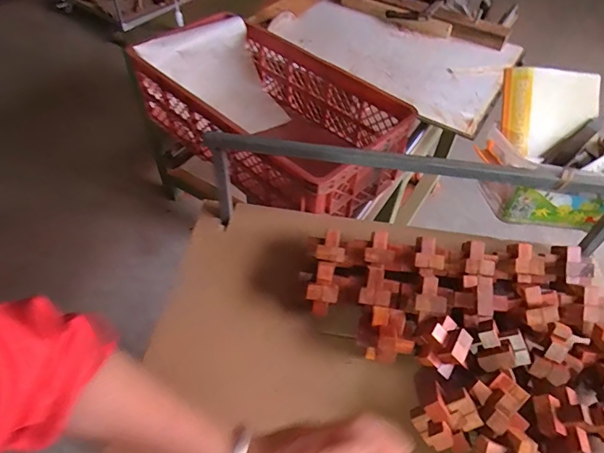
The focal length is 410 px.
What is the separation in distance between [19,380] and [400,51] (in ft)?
4.408

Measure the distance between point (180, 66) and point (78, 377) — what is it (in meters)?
0.889

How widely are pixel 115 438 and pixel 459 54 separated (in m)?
1.358

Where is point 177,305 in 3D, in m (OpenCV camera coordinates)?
(-0.208, 0.133, 0.689)

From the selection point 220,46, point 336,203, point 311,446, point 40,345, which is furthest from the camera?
point 220,46

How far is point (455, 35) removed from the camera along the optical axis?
4.481 ft

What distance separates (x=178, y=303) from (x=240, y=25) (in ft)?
2.513

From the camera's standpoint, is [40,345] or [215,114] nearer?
[40,345]

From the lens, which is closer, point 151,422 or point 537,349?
point 151,422

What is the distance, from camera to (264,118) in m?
1.092

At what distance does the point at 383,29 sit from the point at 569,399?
125.6 centimetres

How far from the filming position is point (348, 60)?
1.334 m

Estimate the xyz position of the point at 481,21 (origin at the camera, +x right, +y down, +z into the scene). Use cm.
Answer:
(59.3, -67.6, 134.8)

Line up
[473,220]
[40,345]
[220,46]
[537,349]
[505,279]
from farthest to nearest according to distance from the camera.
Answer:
[473,220] > [220,46] > [505,279] > [537,349] > [40,345]

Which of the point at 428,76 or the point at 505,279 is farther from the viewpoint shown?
the point at 428,76

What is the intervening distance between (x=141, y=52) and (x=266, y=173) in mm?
450

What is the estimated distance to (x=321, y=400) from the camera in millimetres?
615

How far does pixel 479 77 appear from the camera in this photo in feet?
4.044

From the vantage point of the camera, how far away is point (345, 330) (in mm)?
640

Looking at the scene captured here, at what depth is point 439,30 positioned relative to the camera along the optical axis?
137.4 cm

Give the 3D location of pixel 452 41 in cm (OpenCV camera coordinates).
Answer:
(49.2, -60.6, 134.2)

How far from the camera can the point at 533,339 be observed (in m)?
0.607

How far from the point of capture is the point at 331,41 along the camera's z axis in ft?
4.513
